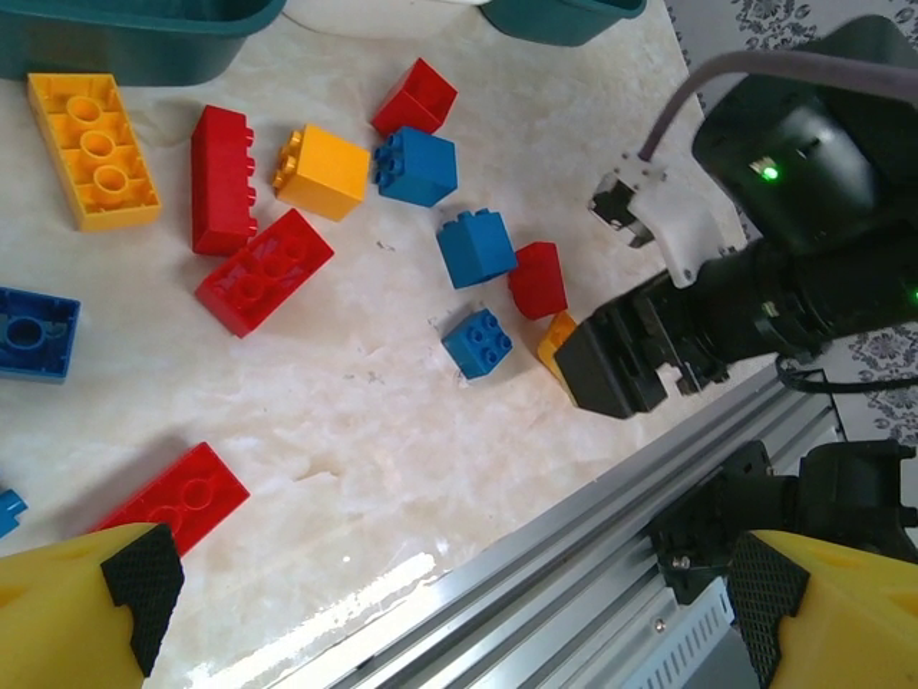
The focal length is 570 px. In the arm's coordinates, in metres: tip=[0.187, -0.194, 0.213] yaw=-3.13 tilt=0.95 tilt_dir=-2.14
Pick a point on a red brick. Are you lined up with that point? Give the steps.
Red brick: pixel (174, 500)
Spot straight below the gripper: (188, 531)
Gap right in the picture ≈ -0.007 m
Gap up in the picture ≈ 0.012 m
Picture right, in the arm's axes = (cos(yaw), sin(yaw)) = (cos(-3.13), sin(-3.13)) = (-1.000, -0.012)
Picture up, in the arm's axes = (-sin(yaw), cos(yaw)) = (0.012, -1.000)
Move = gap right · picture right + gap up · picture up = -0.007 · (-1.000, -0.012) + 0.012 · (0.012, -1.000) = (0.007, -0.012) m
Goal = tip + move = (0.187, -0.194) + (0.007, -0.012) = (0.194, -0.206) m
Distance to move = √(0.007² + (-0.012)²) = 0.014 m
Lined up (within 0.02 m)? 0.014 < 0.02, so yes
